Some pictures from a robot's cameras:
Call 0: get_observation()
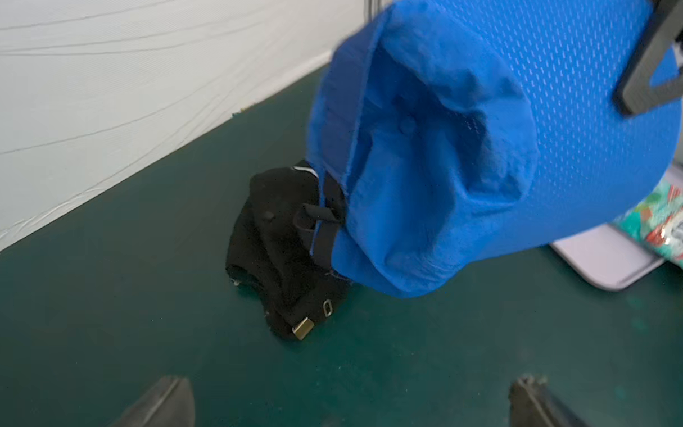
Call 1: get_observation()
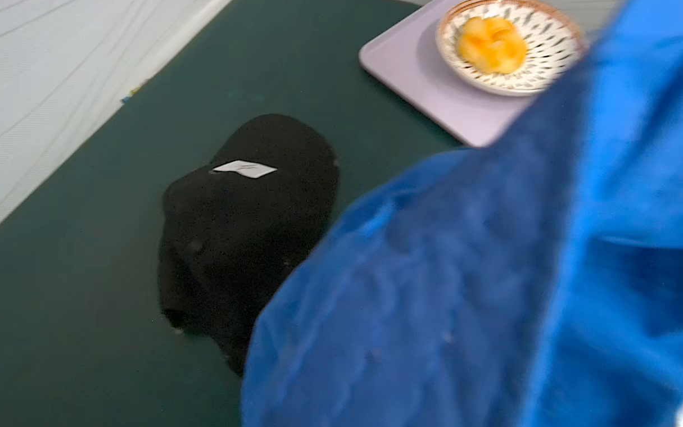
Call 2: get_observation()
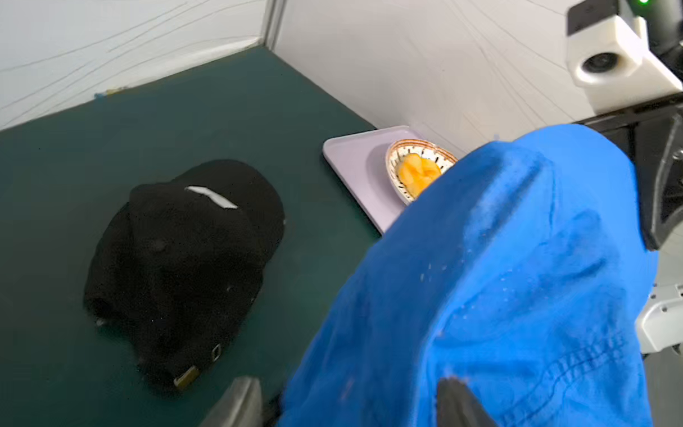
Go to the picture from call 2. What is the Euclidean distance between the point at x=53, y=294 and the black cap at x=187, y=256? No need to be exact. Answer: 6 inches
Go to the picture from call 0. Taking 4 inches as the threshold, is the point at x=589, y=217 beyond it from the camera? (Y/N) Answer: Y
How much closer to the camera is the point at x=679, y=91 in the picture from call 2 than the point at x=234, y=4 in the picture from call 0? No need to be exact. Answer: 15 inches
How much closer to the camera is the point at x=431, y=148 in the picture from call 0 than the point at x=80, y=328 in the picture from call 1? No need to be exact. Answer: 8 inches
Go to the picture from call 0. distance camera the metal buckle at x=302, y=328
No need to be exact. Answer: 16 inches
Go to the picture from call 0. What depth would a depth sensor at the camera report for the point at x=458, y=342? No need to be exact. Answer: 16 inches
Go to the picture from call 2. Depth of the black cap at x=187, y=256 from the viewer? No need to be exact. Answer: 15 inches
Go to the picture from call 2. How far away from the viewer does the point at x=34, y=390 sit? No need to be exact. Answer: 13 inches
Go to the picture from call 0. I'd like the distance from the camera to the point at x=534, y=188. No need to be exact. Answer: 8 inches
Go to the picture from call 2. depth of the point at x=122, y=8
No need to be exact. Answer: 21 inches
